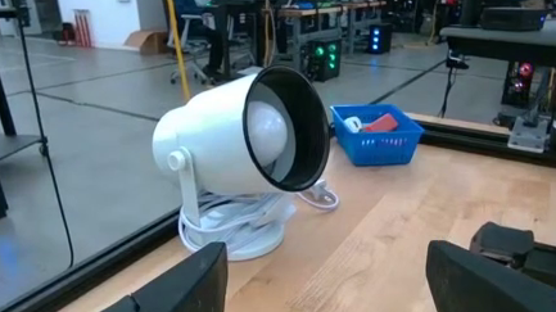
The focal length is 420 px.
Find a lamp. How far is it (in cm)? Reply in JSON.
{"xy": [242, 140], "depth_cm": 32.0}
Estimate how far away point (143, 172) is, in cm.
257.4
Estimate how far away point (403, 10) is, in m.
5.02
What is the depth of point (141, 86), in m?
4.53
